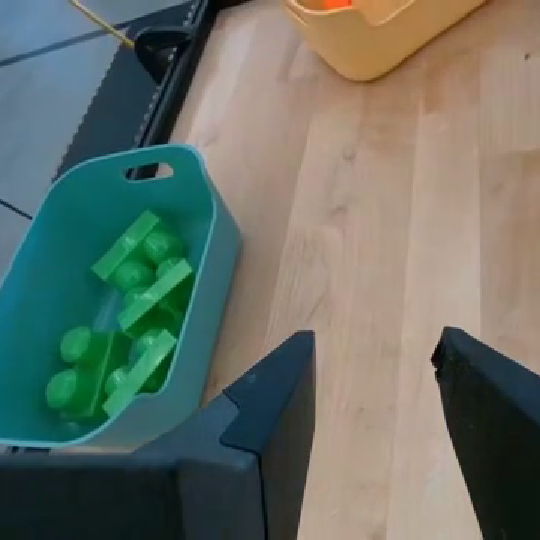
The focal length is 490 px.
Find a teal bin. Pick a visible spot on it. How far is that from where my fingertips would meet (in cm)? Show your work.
Where the fingertips would meet: at (377, 360), depth ≈ 11.0 cm
Teal bin: at (53, 297), depth ≈ 35.3 cm
Ahead = object depth − fingertip depth = 35.3 − 11.0 = 24.3 cm
Right of the fingertips ≈ -21.4 cm
Down from the fingertips ≈ -0.2 cm
Distance = √(ahead² + right² + down²) = √(24.3² + (-21.4)² + (-0.2)²) = 32.4 cm
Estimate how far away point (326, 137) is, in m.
0.400
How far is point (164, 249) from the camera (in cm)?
36.6
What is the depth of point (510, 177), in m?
0.318
